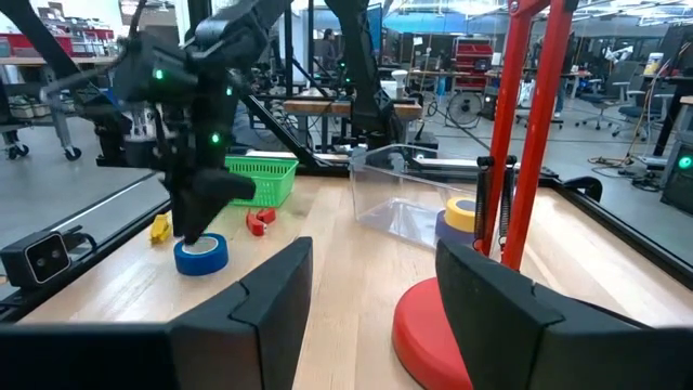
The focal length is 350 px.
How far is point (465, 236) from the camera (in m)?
0.45
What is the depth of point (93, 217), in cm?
248.1
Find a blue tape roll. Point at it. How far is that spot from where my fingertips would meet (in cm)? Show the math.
Where the fingertips would meet: pixel (379, 253), depth ≈ 10.9 cm
Blue tape roll: pixel (203, 256), depth ≈ 40.8 cm
Forward = object depth − fingertip depth = 40.8 − 10.9 = 29.9 cm
Right of the fingertips ≈ -17.6 cm
Down from the fingertips ≈ 5.5 cm
Distance = √(forward² + right² + down²) = √(29.9² + (-17.6)² + 5.5²) = 35.1 cm
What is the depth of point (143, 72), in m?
0.34
